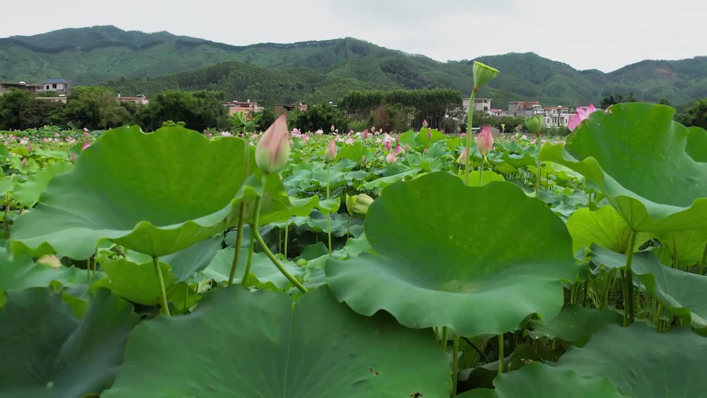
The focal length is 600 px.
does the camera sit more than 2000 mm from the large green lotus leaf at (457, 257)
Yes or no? No.
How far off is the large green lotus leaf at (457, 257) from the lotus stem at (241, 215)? 444 mm.
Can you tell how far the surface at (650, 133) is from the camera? 1469 mm.
